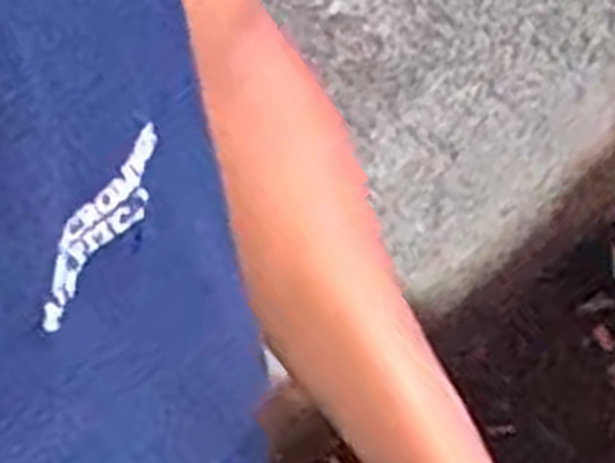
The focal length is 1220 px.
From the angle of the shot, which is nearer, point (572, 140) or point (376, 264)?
point (376, 264)

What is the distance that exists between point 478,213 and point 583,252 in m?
0.26

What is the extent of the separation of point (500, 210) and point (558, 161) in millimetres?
95

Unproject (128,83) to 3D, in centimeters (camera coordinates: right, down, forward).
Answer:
(-4.1, -3.4, 28.6)

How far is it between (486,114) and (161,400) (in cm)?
96.8

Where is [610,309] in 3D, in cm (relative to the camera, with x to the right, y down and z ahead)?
(39.9, 10.3, 157.9)

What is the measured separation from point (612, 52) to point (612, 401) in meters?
0.46

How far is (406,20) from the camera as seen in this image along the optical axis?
108.4 centimetres

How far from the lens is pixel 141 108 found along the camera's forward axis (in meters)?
0.30

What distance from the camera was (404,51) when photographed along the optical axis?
3.653ft

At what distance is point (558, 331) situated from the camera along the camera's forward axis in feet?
5.19

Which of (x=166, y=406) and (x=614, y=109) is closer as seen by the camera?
(x=166, y=406)

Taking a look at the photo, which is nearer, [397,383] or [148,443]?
[148,443]

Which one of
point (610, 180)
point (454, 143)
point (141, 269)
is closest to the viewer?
point (141, 269)

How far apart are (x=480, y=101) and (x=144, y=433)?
0.95 meters

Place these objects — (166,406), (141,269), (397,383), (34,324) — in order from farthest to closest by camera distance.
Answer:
(397,383), (166,406), (141,269), (34,324)

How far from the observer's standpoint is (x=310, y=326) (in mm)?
517

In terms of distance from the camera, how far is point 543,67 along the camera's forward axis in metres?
1.29

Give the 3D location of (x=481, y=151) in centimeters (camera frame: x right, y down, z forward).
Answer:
(19.2, -8.8, 133.4)

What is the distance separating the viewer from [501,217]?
146.3cm

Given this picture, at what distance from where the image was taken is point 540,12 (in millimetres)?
1221

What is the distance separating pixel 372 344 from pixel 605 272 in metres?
1.14

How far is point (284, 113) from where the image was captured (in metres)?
0.50
